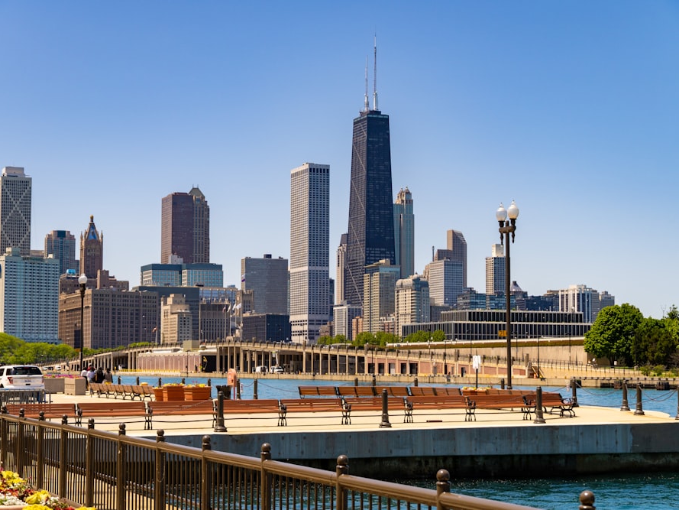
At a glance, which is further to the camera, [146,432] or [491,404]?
[491,404]

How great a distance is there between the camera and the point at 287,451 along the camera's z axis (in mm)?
28582

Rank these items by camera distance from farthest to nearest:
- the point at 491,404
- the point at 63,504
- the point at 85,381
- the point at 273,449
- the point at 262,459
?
the point at 85,381 > the point at 491,404 > the point at 273,449 > the point at 63,504 > the point at 262,459

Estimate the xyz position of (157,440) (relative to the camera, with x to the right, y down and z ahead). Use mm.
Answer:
(-2292, 2340, 12436)

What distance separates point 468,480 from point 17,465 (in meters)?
16.1

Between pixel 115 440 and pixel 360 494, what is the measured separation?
6.46 metres

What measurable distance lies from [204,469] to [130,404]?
77.5 ft

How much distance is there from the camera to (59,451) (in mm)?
17044

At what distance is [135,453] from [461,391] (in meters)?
34.0

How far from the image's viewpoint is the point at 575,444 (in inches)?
1247

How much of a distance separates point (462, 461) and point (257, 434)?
6.91 m

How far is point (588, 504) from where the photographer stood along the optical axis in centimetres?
639

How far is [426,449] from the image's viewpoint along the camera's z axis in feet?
98.7

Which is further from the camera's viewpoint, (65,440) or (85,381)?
(85,381)

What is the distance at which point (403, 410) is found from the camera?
3790 cm

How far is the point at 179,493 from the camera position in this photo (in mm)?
12677

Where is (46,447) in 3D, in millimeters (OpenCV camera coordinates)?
(-5207, 3426, 17561)

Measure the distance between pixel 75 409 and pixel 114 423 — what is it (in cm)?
158

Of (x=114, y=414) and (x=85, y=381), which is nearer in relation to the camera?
(x=114, y=414)

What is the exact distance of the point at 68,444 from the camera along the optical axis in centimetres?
1623

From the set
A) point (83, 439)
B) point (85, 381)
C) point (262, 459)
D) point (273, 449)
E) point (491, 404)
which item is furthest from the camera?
point (85, 381)

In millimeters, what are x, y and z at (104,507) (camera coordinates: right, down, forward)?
(-3607, 3865, 15127)

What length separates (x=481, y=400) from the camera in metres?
37.4
